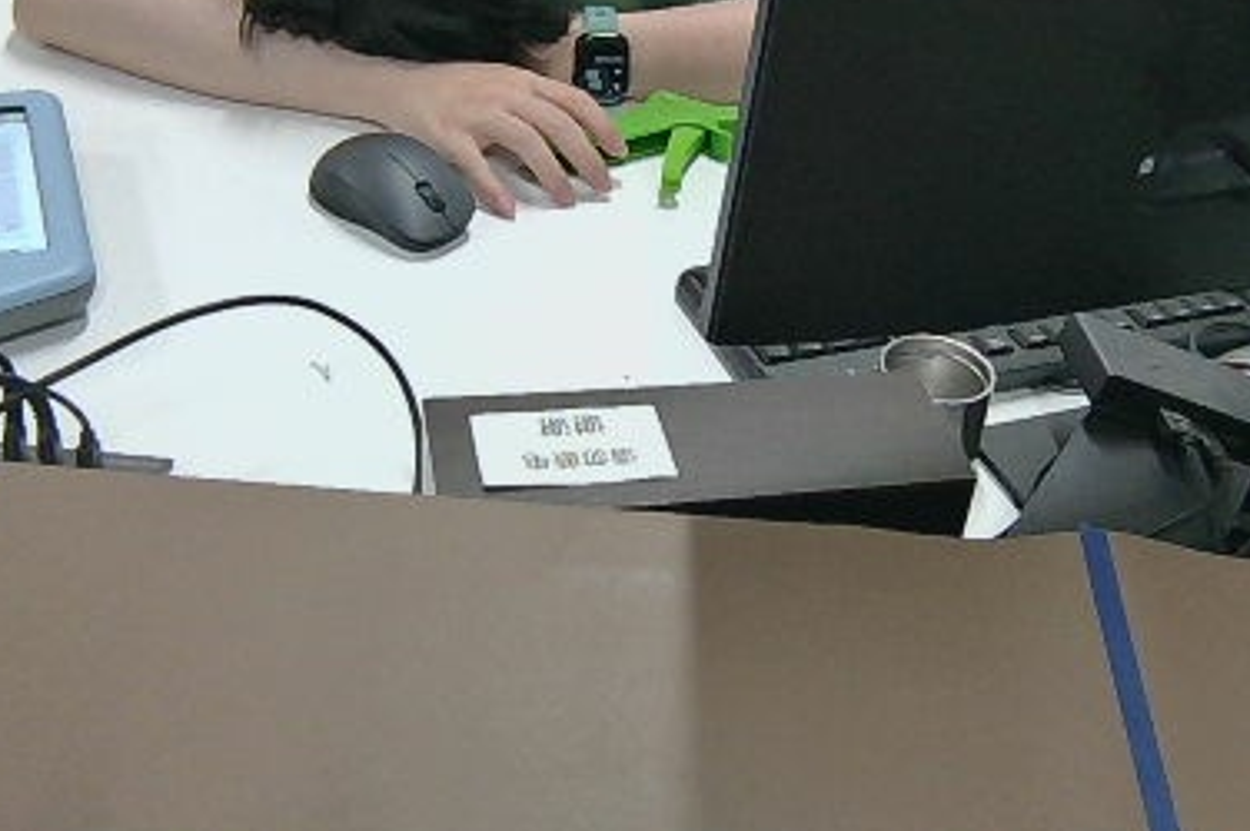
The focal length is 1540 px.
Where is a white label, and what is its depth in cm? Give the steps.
Location: (523, 447)
Endpoints: (478, 451), (667, 442)
Span in pixels = sqrt((667 - 478)**2 + (451 - 442)**2) = 189 px
Actual span ~ 7.9 cm
Depth = focal length * actual span / span in pixels = 1540 * 7.9 / 189 = 64.4 cm
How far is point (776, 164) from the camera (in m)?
0.547
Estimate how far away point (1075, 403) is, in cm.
82.0
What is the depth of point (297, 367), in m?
0.769
